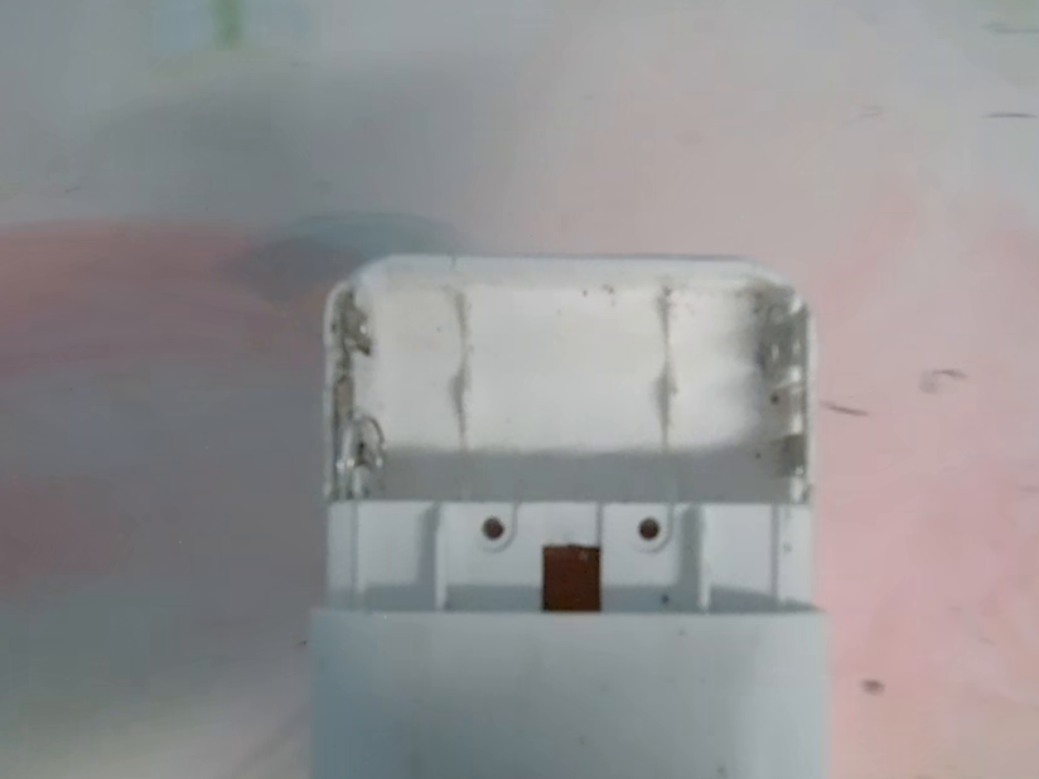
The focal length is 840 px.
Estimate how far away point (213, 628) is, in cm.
18.3
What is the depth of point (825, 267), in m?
0.205
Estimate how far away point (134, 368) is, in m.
0.189
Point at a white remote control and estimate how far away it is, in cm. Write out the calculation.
Location: (570, 735)
Edge pixels: (312, 727), (827, 727)
Size in pixels = 827 - 312 = 515 px
Physical size ~ 5.2 cm
Distance from the camera = focal length * physical size / size in pixels = 840 * 5.2 / 515 = 8.5 cm
